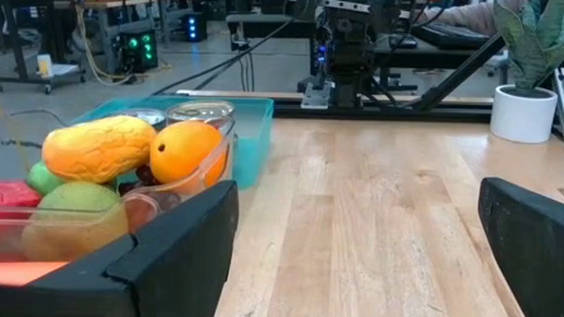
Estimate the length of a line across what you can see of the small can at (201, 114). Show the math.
Physical span ≈ 8.6 cm
Edge pixels: (167, 114), (232, 114)
Span in pixels = 232 - 167 = 65 px
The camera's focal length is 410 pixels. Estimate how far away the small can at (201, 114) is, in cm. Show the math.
Depth = focal length × physical span / span in pixels = 410 × 8.6 / 65 = 54.2 cm
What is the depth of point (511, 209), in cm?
9.0
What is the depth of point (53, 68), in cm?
382.9
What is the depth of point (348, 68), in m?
0.75
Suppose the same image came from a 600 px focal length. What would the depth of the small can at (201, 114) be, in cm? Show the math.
Depth = focal length × physical span / span in pixels = 600 × 8.6 / 65 = 79.4 cm
